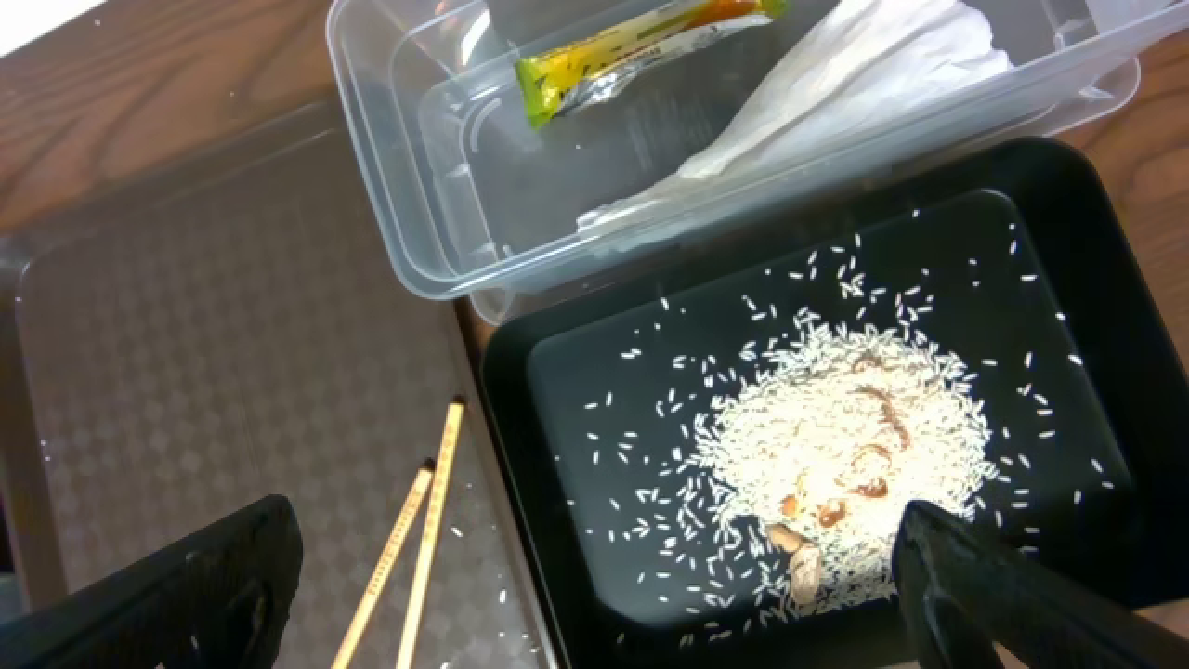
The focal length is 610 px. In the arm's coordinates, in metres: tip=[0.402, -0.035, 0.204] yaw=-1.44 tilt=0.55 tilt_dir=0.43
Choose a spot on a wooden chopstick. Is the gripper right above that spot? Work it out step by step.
Wooden chopstick: pixel (422, 480)
Spot straight below the gripper: (665, 441)
Error right in the image ≈ -0.129 m
Error up in the image ≈ -0.023 m
Image right, in the arm's axes = (cos(yaw), sin(yaw)) = (cos(-1.44), sin(-1.44)) = (0.130, -0.991)
Image up, in the arm's axes = (-sin(yaw), cos(yaw)) = (0.991, 0.130)
Move = error right × image right + error up × image up = -0.129 × (0.130, -0.991) + (-0.023) × (0.991, 0.130) = (-0.040, 0.125) m
Goal = tip + move = (0.402, -0.035) + (-0.040, 0.125) = (0.362, 0.090) m
Length of the move = √((-0.040)² + 0.125²) = 0.131 m
Lined up (within 0.02 m)? 0.131 ≥ 0.02, so no
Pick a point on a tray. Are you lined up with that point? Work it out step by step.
Tray: pixel (1022, 196)
Spot straight below the gripper: (665, 441)
Error right in the image ≈ 0.164 m
Error up in the image ≈ 0.114 m
Image right, in the arm's axes = (cos(yaw), sin(yaw)) = (cos(-1.44), sin(-1.44)) = (0.130, -0.991)
Image up, in the arm's axes = (-sin(yaw), cos(yaw)) = (0.991, 0.130)
Move = error right × image right + error up × image up = 0.164 × (0.130, -0.991) + 0.114 × (0.991, 0.130) = (0.134, -0.148) m
Goal = tip + move = (0.402, -0.035) + (0.134, -0.148) = (0.536, -0.183) m
Length of the move = √(0.134² + (-0.148)²) = 0.200 m
Lined up (within 0.02 m)? 0.200 ≥ 0.02, so no
